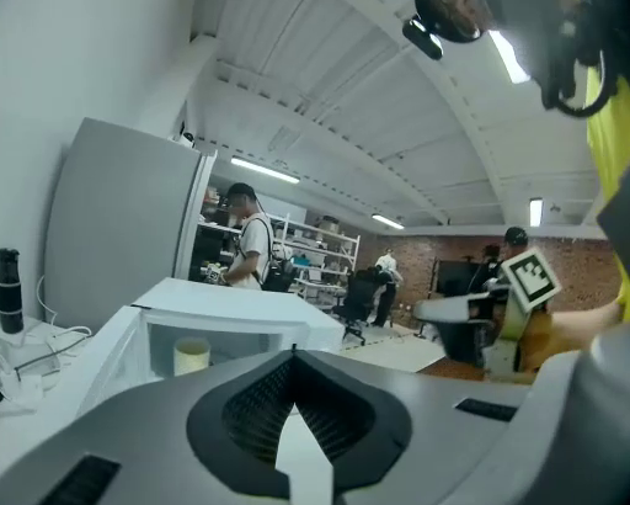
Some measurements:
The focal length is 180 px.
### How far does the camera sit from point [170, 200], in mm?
Roughly 546 millimetres

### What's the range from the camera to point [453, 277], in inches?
Roughly 133.5 inches

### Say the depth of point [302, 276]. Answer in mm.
Roughly 3773 millimetres

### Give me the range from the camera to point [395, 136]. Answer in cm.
Roughly 216.0 centimetres

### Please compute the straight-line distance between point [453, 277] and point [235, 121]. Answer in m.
Roughly 4.819 metres

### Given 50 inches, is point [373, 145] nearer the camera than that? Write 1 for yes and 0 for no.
0

